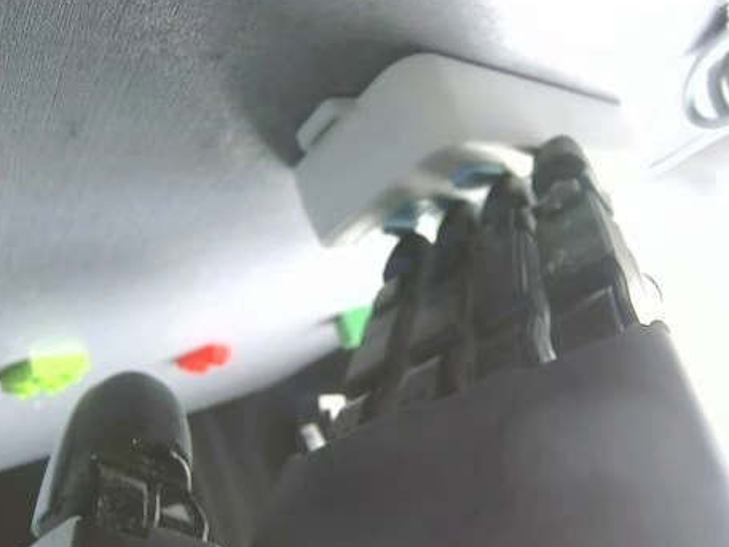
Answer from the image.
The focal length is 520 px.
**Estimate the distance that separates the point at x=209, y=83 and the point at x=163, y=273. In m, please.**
About 0.127 metres

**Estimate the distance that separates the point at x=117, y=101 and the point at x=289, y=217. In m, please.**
About 0.115 metres

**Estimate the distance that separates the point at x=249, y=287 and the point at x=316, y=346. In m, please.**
About 0.393 metres

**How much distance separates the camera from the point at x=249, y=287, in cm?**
About 31.8 centimetres

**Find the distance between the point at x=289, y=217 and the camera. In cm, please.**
About 24.0 centimetres

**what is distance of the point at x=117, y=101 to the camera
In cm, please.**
About 12.9 centimetres

